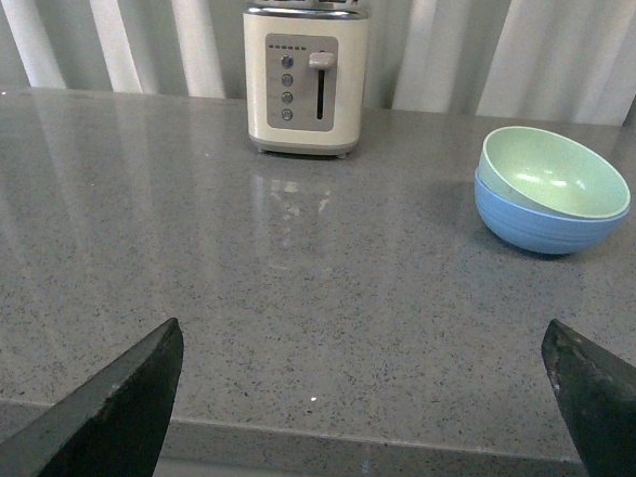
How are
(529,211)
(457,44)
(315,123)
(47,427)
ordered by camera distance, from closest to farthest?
(47,427) < (529,211) < (315,123) < (457,44)

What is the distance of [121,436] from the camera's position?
7.4cm

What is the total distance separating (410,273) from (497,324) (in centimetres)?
8.1

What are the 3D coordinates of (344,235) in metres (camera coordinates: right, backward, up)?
(0.025, -0.417, 0.003)

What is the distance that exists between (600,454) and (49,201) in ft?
1.69

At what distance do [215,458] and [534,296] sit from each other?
0.27 meters

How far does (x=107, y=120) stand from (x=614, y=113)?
2.884 feet

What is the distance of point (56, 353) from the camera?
279 millimetres

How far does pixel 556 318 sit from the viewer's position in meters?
0.33

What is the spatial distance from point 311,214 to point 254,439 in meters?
0.25

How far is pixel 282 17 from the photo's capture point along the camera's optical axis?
47.7 centimetres

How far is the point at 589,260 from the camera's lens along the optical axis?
393 mm

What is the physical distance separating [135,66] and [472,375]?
79.6cm

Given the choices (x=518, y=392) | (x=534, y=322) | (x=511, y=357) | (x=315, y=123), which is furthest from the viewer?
(x=315, y=123)

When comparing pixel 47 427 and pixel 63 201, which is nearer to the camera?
pixel 47 427

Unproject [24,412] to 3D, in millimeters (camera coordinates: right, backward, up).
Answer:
(-172, -249, -102)

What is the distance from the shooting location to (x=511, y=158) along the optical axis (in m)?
0.45

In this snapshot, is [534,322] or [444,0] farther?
[444,0]

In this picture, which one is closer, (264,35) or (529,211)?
(529,211)

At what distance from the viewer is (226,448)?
24.7 cm

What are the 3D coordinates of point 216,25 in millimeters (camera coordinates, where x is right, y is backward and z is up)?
(-180, -766, 377)

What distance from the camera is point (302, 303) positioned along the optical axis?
32.9 cm

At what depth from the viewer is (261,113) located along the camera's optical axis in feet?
1.77
